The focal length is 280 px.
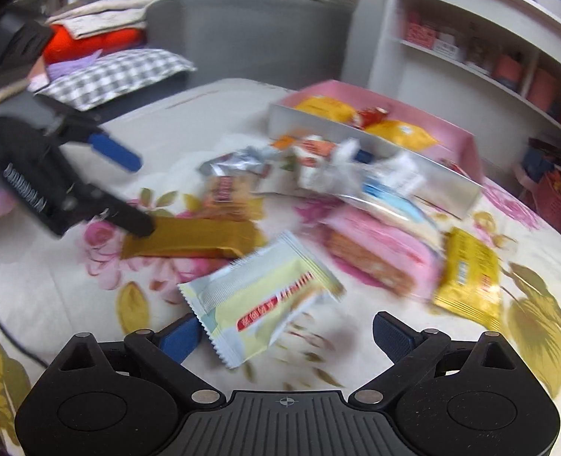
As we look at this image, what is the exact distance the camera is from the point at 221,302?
14.5 centimetres

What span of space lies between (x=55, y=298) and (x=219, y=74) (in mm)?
632

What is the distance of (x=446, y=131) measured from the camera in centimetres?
36.7

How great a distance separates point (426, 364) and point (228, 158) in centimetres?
24.2

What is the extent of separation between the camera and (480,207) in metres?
0.278

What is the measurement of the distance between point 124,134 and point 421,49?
98.1cm

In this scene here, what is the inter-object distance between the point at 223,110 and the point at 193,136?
9.2cm

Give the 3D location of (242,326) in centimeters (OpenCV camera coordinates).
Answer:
(-2.0, 5.2, 14.0)

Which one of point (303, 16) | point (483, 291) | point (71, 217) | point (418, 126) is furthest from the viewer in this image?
point (303, 16)

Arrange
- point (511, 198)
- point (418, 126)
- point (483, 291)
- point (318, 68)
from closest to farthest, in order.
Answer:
point (483, 291)
point (511, 198)
point (418, 126)
point (318, 68)

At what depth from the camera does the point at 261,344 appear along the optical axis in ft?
0.447

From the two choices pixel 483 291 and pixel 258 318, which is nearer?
pixel 258 318

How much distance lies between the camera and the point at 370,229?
188 millimetres

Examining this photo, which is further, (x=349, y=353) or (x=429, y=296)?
(x=429, y=296)

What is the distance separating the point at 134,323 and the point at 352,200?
0.540ft

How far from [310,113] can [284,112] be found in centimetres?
3.3

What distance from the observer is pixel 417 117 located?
38.4 cm

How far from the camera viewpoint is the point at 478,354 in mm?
63

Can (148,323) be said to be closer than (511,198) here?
Yes

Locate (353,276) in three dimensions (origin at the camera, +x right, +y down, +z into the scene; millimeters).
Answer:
(52, 34, 190)

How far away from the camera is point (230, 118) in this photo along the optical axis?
36.9 centimetres

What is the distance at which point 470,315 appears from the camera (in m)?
0.167

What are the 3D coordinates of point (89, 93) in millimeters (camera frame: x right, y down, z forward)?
(-327, -237, 354)
